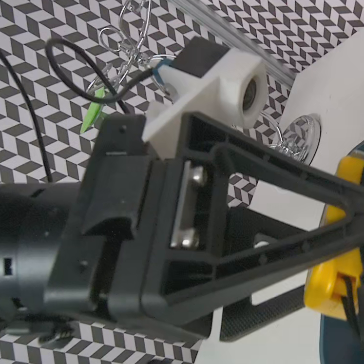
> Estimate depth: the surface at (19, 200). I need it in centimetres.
16.4 cm
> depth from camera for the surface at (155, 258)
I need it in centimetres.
11.4 cm
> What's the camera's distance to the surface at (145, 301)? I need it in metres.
0.111 m
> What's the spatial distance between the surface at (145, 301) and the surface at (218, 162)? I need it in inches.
2.0 in
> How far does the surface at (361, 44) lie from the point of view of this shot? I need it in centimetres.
52.4 cm
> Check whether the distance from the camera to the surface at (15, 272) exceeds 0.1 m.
Yes
